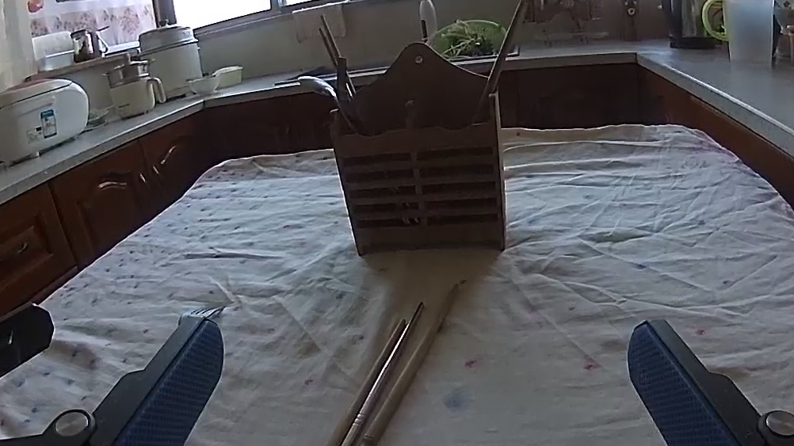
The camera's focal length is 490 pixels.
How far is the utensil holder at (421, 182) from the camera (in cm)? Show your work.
Physical size ≈ 14.6 cm
Opposite edges: (334, 120), (499, 124)
Apparent size = √((499 − 334)² + (124 − 120)²) = 165 px
Depth = focal length × physical size ÷ apparent size = 490 × 14.6 ÷ 165 = 43.4 cm
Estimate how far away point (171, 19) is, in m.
2.261
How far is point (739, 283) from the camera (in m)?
0.308
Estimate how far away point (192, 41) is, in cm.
183.4
